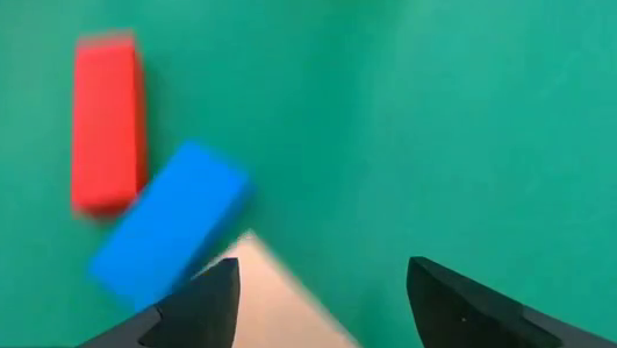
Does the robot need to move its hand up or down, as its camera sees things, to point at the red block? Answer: up
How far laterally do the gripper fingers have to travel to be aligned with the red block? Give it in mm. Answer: 79 left
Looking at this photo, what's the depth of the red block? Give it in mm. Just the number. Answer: 144
